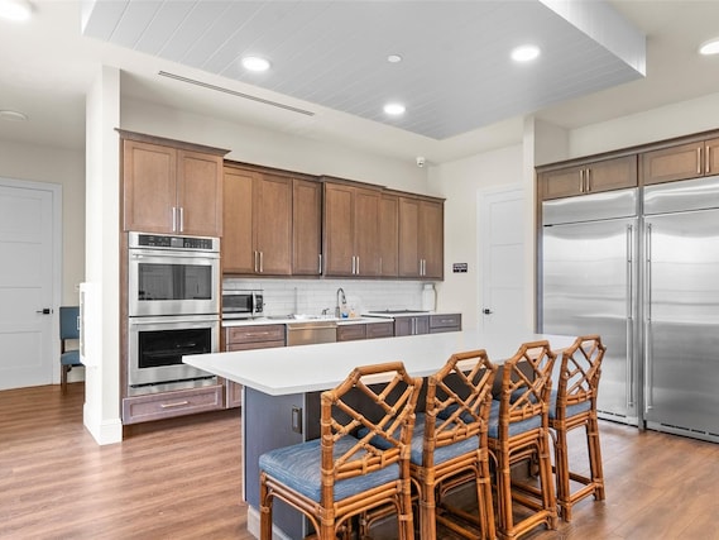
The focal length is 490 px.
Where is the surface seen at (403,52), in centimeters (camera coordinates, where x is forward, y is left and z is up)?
(261, -24, 116)

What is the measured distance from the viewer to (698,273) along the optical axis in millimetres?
3786

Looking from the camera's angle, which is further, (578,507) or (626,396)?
(626,396)

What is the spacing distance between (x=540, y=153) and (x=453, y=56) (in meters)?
2.67

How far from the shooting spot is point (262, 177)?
5055 millimetres

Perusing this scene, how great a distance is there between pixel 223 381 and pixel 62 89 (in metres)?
2.88

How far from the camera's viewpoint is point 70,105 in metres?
4.72

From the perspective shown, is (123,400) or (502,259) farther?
(502,259)

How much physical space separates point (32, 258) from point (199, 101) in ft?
10.3

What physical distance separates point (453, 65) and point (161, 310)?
2951 millimetres

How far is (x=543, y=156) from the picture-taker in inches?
196

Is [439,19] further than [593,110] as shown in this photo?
No

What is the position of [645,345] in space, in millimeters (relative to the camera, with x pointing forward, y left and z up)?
(4091, -2423, -643)

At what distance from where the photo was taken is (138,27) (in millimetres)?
2397

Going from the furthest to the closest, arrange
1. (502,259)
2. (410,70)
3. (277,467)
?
(502,259), (410,70), (277,467)

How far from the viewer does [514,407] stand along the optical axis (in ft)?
7.68

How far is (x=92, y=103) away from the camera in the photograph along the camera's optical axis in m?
4.17

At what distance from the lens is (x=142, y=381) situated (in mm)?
4024

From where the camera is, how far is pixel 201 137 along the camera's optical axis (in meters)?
5.00

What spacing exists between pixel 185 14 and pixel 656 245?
383cm

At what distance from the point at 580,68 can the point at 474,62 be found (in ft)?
2.14

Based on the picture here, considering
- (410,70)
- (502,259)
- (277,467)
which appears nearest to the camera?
(277,467)

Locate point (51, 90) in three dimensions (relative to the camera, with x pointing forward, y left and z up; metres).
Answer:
(4.34, 2.66, 1.55)
